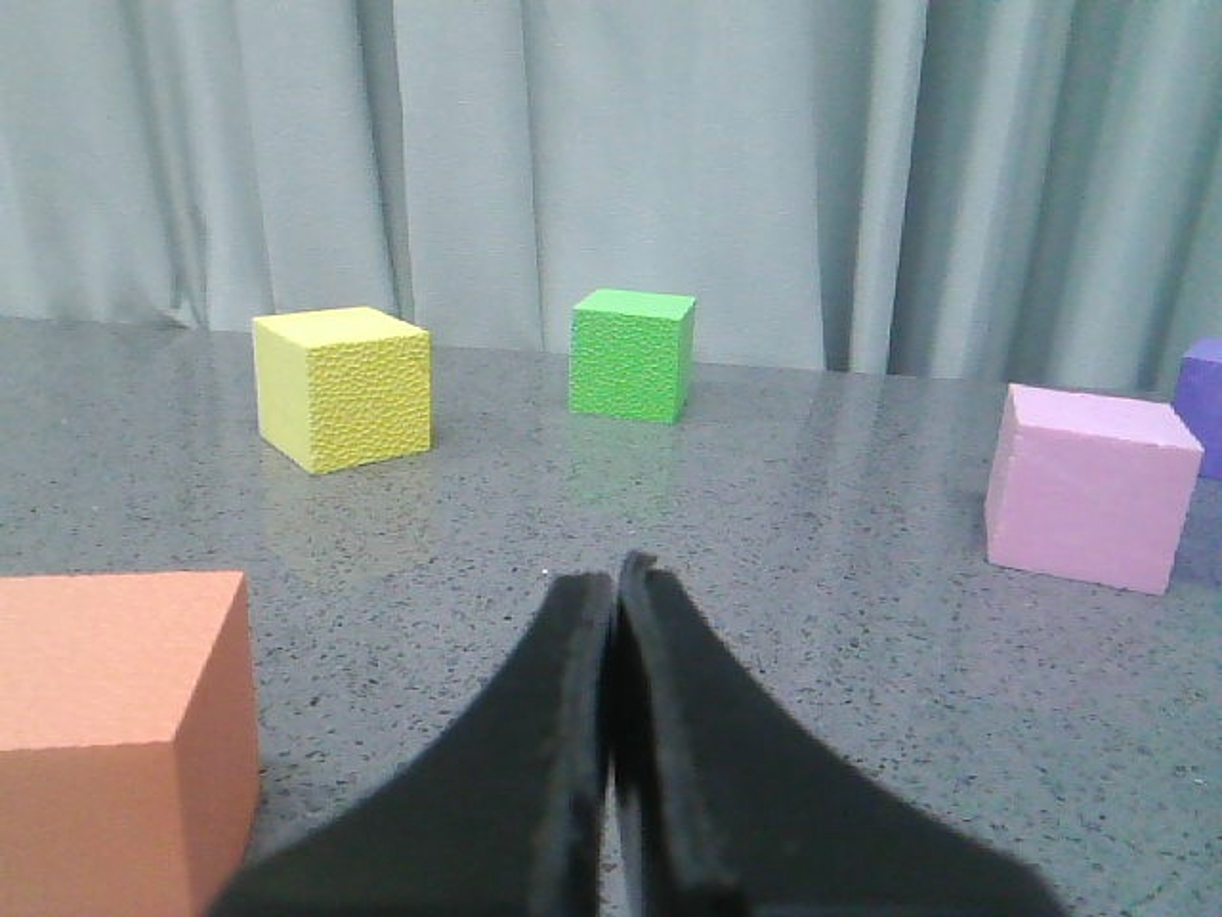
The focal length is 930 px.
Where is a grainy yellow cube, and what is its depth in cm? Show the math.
Position in the image: (340, 373)
Opposite edges: (259, 395), (430, 384)
Size in pixels = sqrt((430 - 259)^2 + (395 - 384)^2) = 171 px
Real size ≈ 8.2 cm
Depth = focal length * real size / size in pixels = 930 * 8.2 / 171 = 44.6 cm
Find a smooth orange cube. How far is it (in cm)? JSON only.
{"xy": [128, 730], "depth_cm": 15.9}
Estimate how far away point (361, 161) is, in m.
0.62
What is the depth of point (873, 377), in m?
0.63
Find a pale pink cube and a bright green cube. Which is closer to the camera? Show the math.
Pale pink cube: pixel (1093, 478), depth ≈ 35.1 cm
Bright green cube: pixel (631, 363), depth ≈ 50.8 cm
Comparison: 35.1 < 50.8
Answer: pale pink cube
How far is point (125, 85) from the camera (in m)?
0.61
